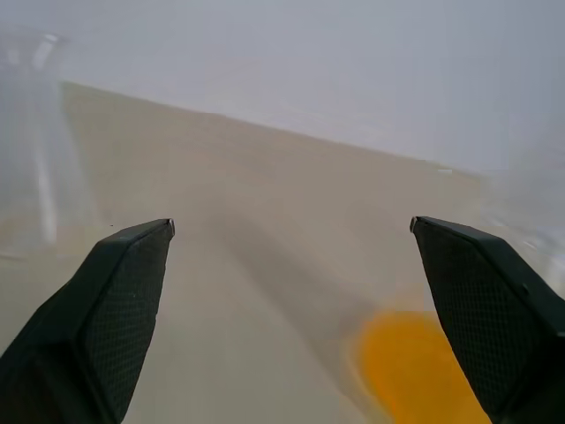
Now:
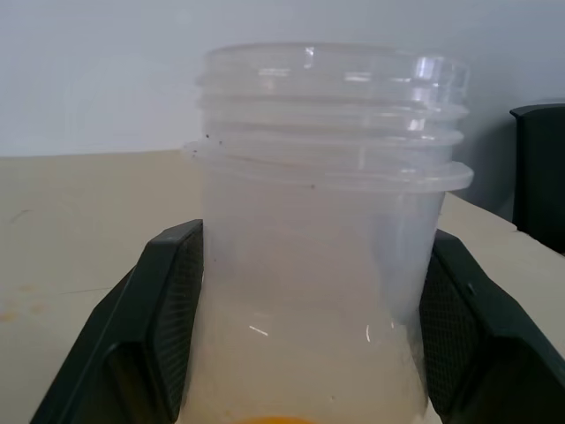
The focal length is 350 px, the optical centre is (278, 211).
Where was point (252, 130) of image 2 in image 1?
out of view
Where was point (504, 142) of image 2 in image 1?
out of view
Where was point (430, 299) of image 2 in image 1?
on the gripper
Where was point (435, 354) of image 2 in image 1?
on the gripper
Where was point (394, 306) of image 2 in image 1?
out of view
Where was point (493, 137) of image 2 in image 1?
out of view
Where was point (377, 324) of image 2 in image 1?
out of view
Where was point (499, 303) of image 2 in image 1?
on the gripper
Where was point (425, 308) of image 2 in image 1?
on the gripper
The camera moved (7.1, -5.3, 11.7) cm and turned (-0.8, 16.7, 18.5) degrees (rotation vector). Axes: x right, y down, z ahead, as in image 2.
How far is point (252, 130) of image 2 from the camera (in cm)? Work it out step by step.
In image 1: out of view, so can't triangulate
Depth by eye ≈ 6.4 cm
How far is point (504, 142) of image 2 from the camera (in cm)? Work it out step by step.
In image 1: out of view, so can't triangulate
Depth by eye ≈ 85.7 cm
